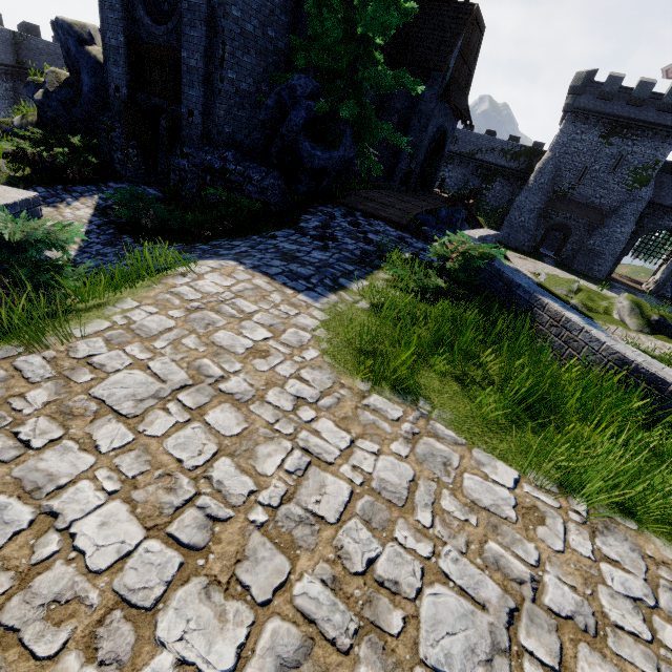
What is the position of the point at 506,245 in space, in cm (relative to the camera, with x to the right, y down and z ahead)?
(2026, -1079, 3991)

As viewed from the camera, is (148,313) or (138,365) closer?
(138,365)

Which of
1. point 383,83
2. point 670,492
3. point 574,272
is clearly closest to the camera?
point 670,492

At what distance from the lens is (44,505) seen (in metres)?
1.88

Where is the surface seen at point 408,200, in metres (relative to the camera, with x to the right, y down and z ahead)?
(3.74, -6.97, 17.22)

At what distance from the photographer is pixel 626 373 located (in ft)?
14.3

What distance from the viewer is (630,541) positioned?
8.67ft

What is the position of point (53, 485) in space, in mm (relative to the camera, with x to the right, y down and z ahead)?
(-1669, 882, 1981)

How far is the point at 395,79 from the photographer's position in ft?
34.8

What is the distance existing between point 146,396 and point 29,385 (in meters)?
0.80

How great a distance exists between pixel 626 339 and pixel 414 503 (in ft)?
49.0

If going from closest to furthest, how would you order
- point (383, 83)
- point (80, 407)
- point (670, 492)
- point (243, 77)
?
point (80, 407) → point (670, 492) → point (383, 83) → point (243, 77)

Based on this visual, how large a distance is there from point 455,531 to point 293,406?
156 cm

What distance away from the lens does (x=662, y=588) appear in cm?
237

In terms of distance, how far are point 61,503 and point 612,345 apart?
5918 mm

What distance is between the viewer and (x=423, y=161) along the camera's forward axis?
20.3 meters

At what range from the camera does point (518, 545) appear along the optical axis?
238 cm

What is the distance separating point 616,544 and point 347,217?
938cm

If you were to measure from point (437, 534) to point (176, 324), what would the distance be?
3.09 meters

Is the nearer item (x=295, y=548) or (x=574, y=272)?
(x=295, y=548)

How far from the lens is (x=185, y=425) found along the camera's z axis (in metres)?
2.54

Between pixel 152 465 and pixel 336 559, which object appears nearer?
pixel 336 559

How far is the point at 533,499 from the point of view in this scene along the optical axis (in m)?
2.77
